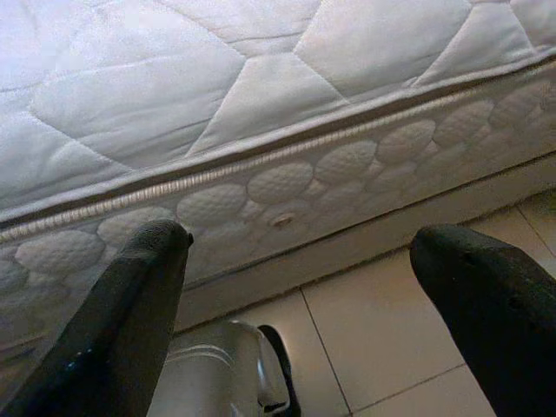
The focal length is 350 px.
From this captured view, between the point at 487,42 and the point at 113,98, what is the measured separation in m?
0.310

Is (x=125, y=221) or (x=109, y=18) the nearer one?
(x=109, y=18)

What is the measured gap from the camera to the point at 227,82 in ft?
0.834

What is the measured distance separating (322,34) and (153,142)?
15.0 cm

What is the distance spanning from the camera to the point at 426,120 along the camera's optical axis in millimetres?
348

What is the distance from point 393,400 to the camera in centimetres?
64.2

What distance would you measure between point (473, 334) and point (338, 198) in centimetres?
33.4

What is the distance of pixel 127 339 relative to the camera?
60mm

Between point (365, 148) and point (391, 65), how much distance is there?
0.085m

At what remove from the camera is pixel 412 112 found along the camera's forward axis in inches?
12.99

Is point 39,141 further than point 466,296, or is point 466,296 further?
point 39,141

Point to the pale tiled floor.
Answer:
(382,321)

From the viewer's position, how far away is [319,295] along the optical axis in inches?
27.96

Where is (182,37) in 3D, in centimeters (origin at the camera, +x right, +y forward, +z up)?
(-6.8, 24.4, 11.6)

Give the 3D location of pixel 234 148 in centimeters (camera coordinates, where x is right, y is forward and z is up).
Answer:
(-3.5, 27.9, 4.4)

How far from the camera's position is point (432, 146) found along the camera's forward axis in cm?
39.2

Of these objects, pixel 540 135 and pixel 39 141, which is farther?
pixel 540 135

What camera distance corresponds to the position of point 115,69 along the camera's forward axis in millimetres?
235
